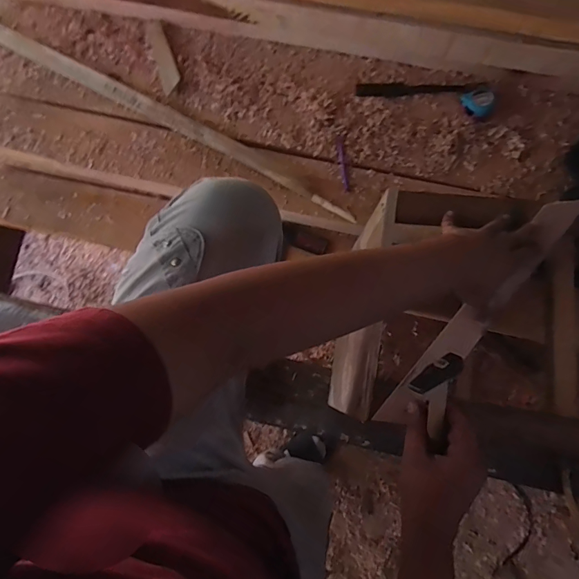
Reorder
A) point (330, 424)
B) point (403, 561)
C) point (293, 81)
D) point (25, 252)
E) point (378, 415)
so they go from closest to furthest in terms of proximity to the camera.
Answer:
point (403, 561)
point (378, 415)
point (330, 424)
point (293, 81)
point (25, 252)

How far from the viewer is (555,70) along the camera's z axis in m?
0.770

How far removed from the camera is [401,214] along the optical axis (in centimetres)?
54.0

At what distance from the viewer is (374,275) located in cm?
34.8

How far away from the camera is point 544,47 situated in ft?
2.455

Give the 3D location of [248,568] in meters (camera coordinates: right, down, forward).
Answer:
(-0.032, 0.219, 0.310)

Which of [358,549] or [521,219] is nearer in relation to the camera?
[521,219]

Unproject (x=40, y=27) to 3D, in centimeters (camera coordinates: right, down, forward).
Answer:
(-60.5, -63.5, 96.1)

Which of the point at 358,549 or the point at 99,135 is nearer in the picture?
the point at 99,135

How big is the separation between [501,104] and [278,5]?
50.7 centimetres

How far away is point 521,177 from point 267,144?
540mm

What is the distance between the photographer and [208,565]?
29.3 cm

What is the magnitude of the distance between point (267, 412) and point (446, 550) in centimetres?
45.2

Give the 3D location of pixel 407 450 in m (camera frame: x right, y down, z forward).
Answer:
(0.132, 0.179, 0.439)

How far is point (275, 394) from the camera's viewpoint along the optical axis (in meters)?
0.806

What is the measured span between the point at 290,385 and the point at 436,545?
0.446 m

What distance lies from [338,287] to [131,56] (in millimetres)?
890

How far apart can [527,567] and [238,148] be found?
1.442 meters

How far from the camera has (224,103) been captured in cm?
87.1

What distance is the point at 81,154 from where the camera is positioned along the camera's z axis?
86.7cm

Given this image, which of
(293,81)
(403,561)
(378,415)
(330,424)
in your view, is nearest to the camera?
(403,561)

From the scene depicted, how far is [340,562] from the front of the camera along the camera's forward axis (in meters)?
1.227

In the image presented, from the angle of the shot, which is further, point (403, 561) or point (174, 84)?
point (174, 84)
